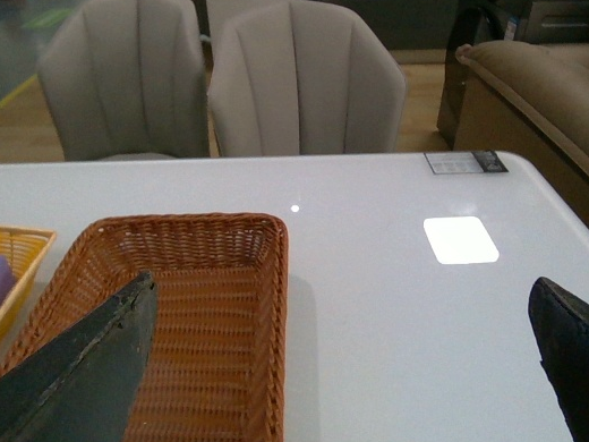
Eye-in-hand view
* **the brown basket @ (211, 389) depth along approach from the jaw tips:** 0.196 m.
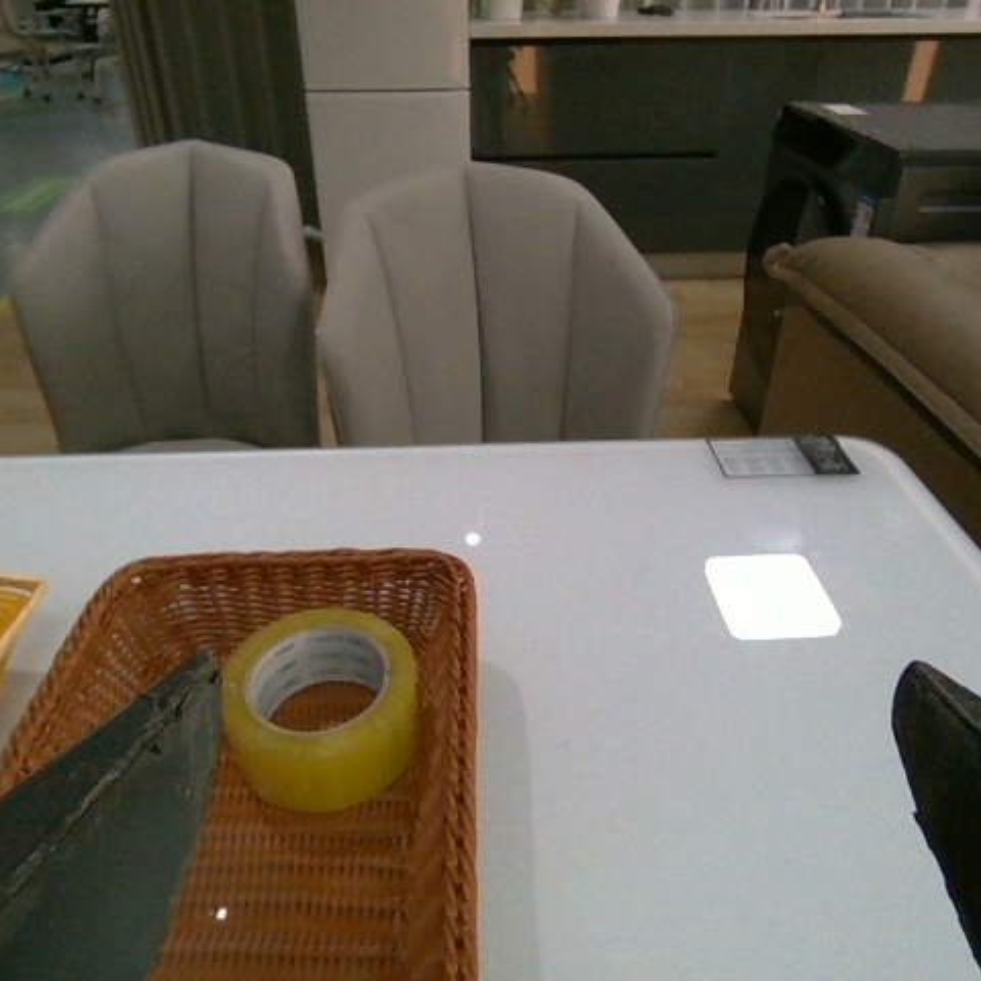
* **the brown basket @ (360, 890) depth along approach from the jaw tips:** 0.184 m.
